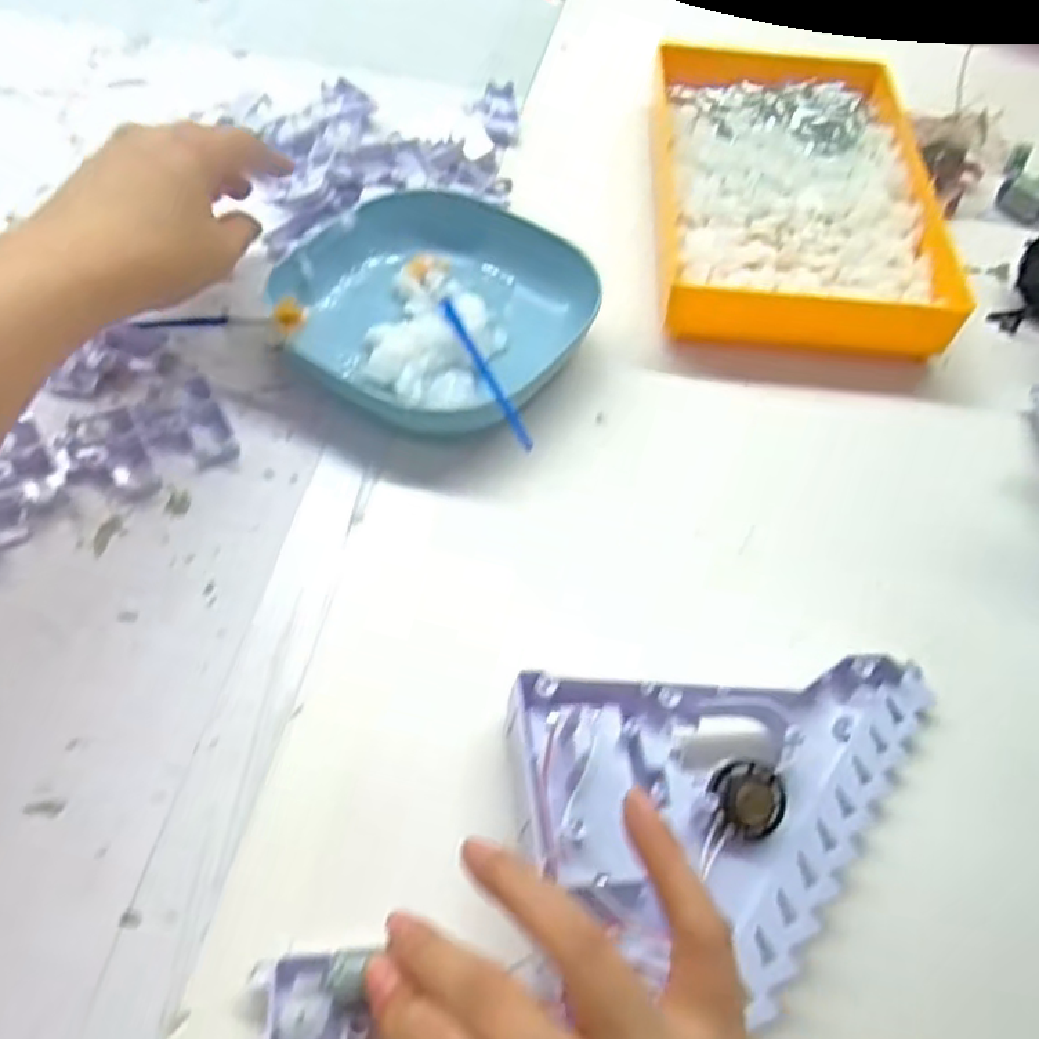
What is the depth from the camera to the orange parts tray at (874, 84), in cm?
52.3
